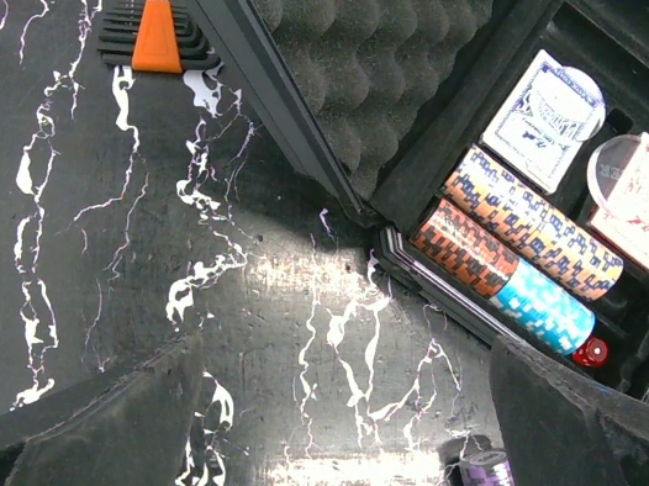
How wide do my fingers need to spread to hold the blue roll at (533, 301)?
Roughly 37 mm
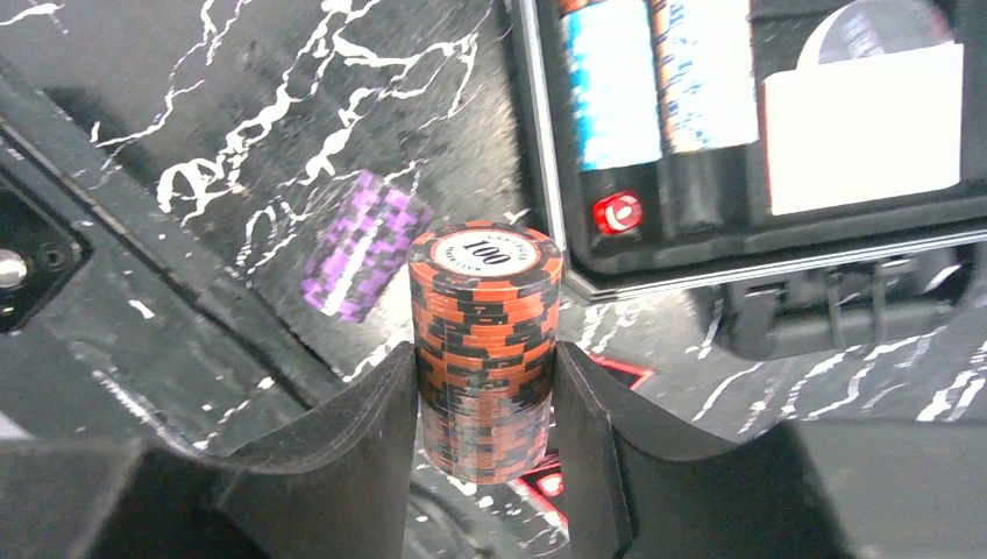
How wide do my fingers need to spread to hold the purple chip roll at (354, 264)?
Roughly 38 mm
